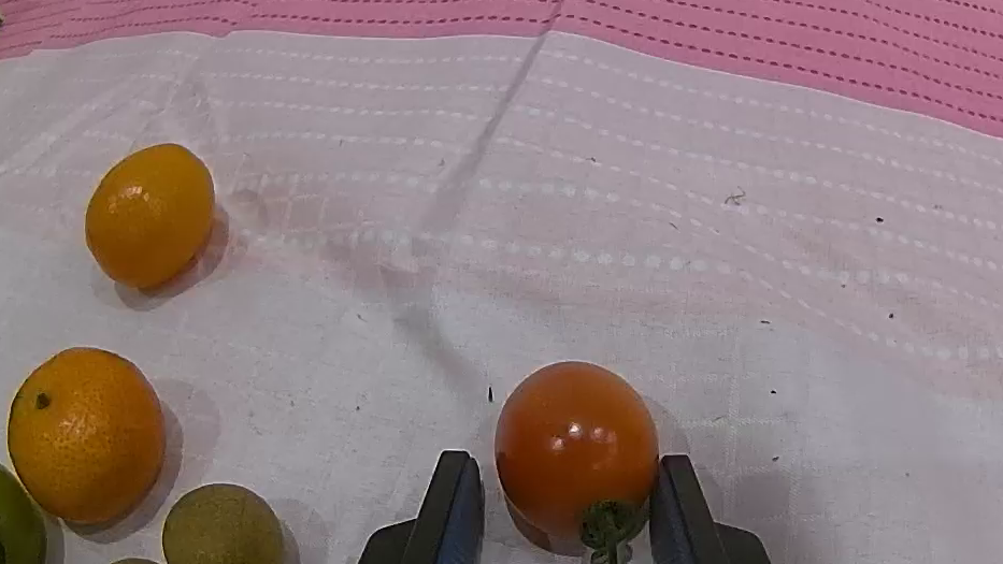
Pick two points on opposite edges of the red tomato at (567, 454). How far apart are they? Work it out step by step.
Actual size ≈ 2.8 cm
Edge pixels: (497, 428), (651, 486)
Size in pixels = sqrt((651 - 497)^2 + (486 - 428)^2) = 165 px
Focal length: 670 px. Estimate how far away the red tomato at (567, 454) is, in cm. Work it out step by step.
Distance from the camera = focal length * actual size / size in pixels = 670 * 2.8 / 165 = 11.4 cm
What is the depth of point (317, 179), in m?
0.185
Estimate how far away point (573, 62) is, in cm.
22.5
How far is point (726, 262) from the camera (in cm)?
16.5
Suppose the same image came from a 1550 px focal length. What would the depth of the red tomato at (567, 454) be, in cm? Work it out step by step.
Distance from the camera = focal length * actual size / size in pixels = 1550 * 2.8 / 165 = 26.3 cm
